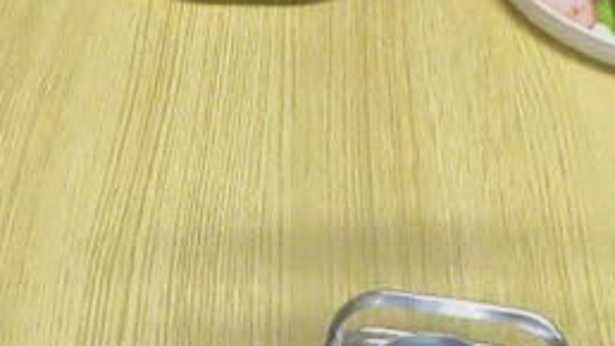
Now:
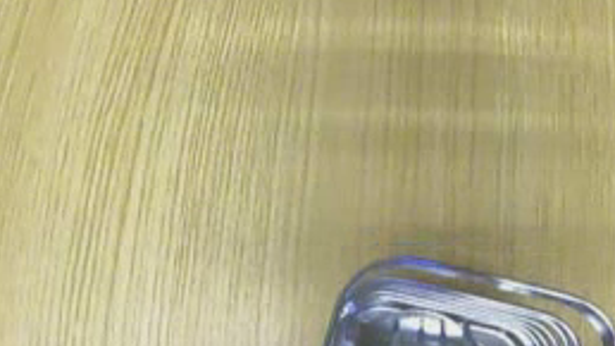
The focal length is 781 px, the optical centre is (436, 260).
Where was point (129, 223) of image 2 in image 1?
[128, 331]
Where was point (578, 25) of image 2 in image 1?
[499, 146]
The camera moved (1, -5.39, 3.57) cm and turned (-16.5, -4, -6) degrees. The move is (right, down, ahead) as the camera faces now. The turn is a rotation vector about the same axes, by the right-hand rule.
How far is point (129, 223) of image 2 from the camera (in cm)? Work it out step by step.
Match in image 1: (128, 331)
Lens distortion: too large to triangulate
Depth by eye ≈ 28.4 cm
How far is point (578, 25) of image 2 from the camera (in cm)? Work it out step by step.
Match in image 1: (499, 146)
Lens distortion: too large to triangulate
Depth by eye ≈ 32.4 cm
